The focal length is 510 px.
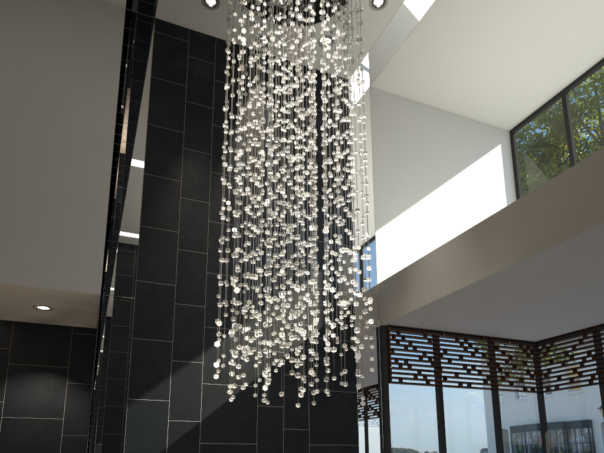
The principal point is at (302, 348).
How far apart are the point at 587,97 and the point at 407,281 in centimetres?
346

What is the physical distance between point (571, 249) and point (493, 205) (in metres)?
3.48

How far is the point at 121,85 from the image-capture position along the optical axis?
512cm

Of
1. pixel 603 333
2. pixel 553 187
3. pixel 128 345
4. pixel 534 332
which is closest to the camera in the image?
pixel 553 187

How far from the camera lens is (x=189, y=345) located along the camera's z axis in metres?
4.85

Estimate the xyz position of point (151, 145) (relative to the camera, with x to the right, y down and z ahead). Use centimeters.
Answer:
(-151, -204, 511)

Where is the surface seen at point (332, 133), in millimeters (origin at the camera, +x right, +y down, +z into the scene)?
(361, -2554, 6038)

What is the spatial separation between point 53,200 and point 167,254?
109cm

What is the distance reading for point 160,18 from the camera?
5.43 m

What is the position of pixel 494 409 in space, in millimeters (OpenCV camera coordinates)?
(2315, 733, 6113)

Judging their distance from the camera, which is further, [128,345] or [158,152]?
[158,152]

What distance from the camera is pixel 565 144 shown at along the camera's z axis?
6.41 meters

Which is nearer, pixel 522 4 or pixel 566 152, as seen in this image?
pixel 522 4

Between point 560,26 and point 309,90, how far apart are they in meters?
3.21

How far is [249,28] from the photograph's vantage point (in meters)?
4.32

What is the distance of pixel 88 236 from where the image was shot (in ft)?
15.4

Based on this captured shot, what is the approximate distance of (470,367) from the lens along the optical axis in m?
6.13

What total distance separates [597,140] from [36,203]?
242 inches

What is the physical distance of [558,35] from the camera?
5660 mm

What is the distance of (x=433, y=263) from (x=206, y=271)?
2.23m

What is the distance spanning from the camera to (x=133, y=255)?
4818 millimetres

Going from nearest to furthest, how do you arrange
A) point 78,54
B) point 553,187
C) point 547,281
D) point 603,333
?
1. point 553,187
2. point 547,281
3. point 78,54
4. point 603,333

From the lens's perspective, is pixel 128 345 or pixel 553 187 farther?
pixel 128 345
